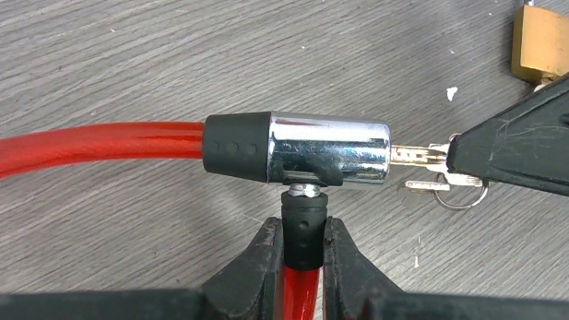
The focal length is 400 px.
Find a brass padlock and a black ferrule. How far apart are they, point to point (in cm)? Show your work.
Brass padlock: pixel (550, 51), depth ≈ 25.5 cm
Black ferrule: pixel (305, 211), depth ≈ 12.8 cm
Difference across the image ≈ 18.3 cm
Depth difference = 25.5 - 12.8 = 12.7 cm
Straight-line distance = √(difference across the image² + depth difference²) = √(18.3² + 12.7²) = 22.3 cm
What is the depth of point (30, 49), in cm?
18.0
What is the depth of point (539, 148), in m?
0.127
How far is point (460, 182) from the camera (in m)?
0.140
